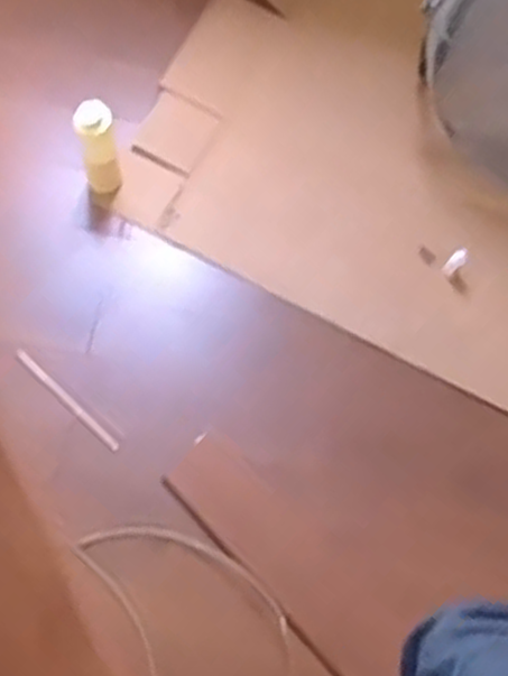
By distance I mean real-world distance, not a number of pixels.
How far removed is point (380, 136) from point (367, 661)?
0.987 m

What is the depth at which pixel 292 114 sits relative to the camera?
1780mm

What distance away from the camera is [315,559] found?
4.817 ft

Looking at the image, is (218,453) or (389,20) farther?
(389,20)

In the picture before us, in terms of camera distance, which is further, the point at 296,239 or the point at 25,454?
the point at 296,239

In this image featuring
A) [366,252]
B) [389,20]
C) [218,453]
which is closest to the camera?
[218,453]

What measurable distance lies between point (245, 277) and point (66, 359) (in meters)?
0.367

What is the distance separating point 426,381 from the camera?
1619mm

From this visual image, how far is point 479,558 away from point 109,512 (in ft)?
2.125

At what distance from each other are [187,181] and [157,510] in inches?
25.54

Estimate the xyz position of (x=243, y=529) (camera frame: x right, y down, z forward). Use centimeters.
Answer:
(-1.7, 33.2, 146.9)

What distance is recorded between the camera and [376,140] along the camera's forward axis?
1.760 metres

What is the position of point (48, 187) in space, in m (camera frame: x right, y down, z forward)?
(-0.402, -0.289, 1.702)

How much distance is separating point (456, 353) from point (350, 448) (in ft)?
0.895

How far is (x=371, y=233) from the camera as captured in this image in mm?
1692

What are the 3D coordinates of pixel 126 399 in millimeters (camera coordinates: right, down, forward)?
(-231, 112, 1543)

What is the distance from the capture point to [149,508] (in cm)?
146.3

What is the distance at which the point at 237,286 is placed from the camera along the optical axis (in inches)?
64.63

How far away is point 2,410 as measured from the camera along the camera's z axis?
4.919 feet

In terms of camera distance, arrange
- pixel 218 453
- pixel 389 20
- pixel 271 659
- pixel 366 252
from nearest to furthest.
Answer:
pixel 271 659
pixel 218 453
pixel 366 252
pixel 389 20

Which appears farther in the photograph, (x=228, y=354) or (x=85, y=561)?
(x=228, y=354)

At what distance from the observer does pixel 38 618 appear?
448 millimetres

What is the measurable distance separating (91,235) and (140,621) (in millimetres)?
740
